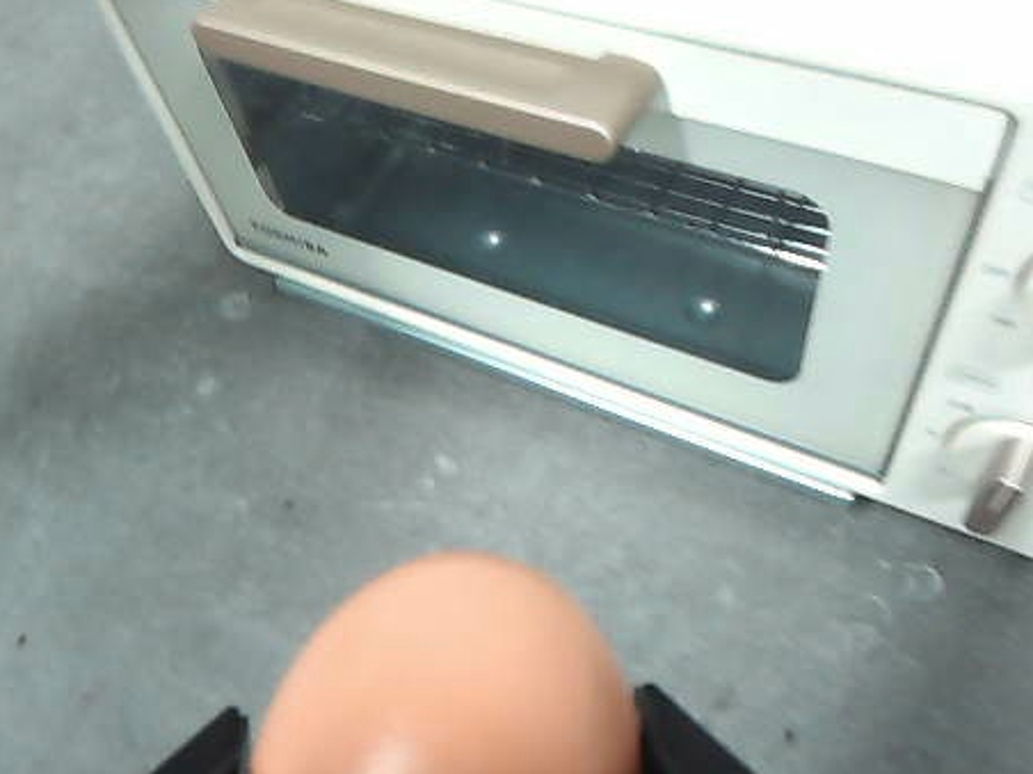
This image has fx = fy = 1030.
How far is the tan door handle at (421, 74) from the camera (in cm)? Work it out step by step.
Physical span ≈ 2.4 cm
Edge pixels: (413, 110), (433, 23)
Span in pixels = √((433 - 413)² + (110 - 23)²) = 89 px
Distance = focal length × physical span / span in pixels = 1030 × 2.4 / 89 = 27.8 cm
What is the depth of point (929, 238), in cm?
25.8
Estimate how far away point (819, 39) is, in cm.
22.9
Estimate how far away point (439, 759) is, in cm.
9.0
